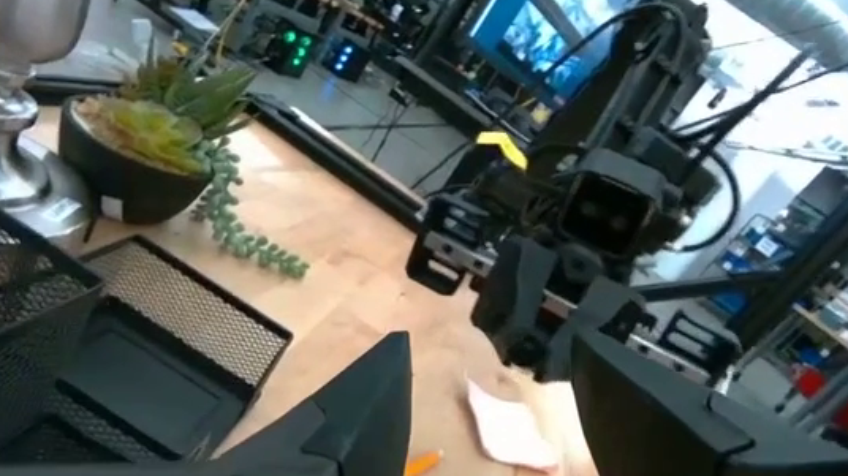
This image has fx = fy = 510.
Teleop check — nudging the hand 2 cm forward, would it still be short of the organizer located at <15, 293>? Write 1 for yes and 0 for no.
1

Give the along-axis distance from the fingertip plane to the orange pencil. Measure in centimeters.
17.5 cm

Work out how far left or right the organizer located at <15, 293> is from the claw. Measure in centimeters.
left 14.6 cm

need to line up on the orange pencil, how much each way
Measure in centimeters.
left 1.9 cm, down 18.9 cm

